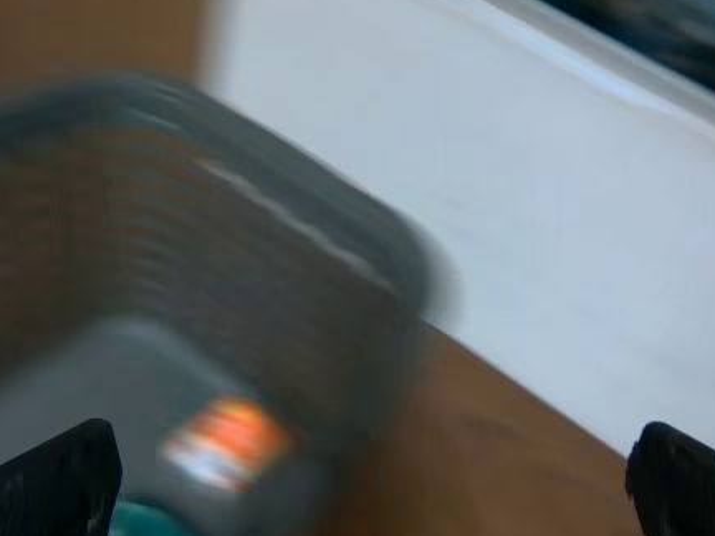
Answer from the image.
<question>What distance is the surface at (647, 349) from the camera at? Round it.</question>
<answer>22 inches</answer>
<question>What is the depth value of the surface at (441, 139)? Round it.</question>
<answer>22 inches</answer>
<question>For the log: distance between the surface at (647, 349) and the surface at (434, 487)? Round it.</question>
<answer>11 inches</answer>
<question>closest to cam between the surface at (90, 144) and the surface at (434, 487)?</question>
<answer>the surface at (90, 144)</answer>
